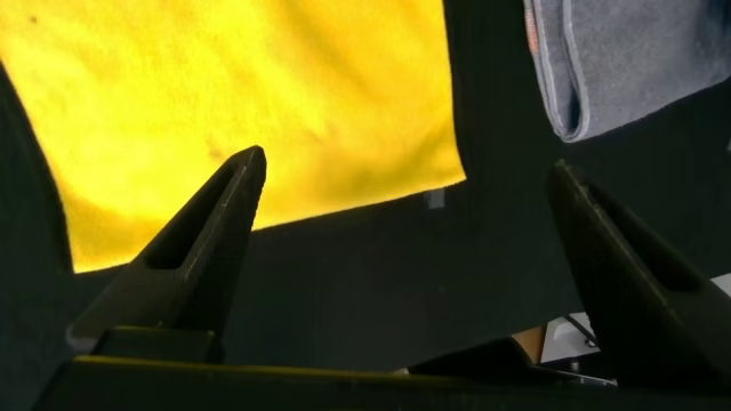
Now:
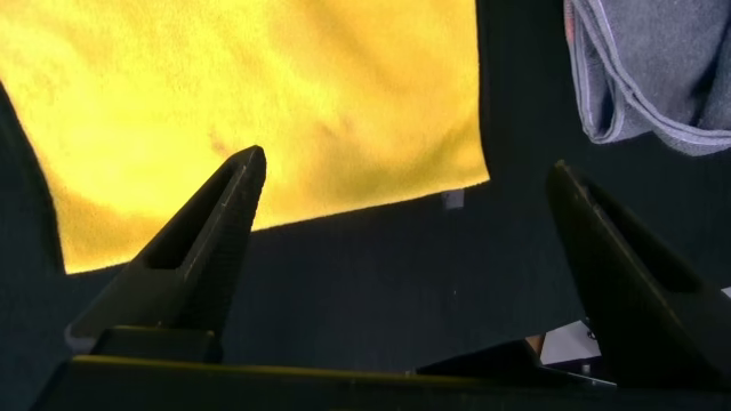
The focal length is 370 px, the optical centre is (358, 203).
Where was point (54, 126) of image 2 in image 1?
[66, 137]
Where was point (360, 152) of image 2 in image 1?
[345, 156]
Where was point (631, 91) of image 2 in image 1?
[595, 93]
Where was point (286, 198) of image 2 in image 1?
[278, 200]
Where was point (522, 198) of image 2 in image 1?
[500, 197]
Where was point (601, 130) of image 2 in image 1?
[571, 130]
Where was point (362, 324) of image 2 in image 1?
[354, 322]
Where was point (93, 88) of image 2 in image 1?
[101, 102]
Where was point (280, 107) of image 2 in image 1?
[271, 117]
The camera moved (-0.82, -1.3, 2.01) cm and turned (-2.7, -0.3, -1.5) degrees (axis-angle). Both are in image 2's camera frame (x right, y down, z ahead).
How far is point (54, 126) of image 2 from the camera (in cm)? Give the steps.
Match in image 1: (66, 137)
Lens distortion: small
Without the rotation = (66, 137) rotated by (2.7, 0.3, 1.5) degrees = (68, 111)
Parallax in y = 111 - 126 = -15 px
Pixels from centre = 111 - 203 = -92 px
Depth = (focal length · move down - pixels from centre · move ahead) / parallax = (370 · (-1.3) - (-92) · 2.01) / (-15) = (-481 - (-184.92)) / (-15) = -296.08 / (-15) = 19.7 cm
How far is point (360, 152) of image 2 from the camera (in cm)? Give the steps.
Match in image 1: (345, 156)
Lens distortion: small
Without the rotation = (345, 156) rotated by (2.7, 0.3, 1.5) degrees = (348, 138)
Parallax in y = 138 - 152 = -14 px
Pixels from centre = 138 - 203 = -65 px
Depth = (focal length · move down - pixels from centre · move ahead) / parallax = (370 · (-1.3) - (-65) · 2.01) / (-14) = (-481 - (-130.65)) / (-14) = -350.35 / (-14) = 25.0 cm
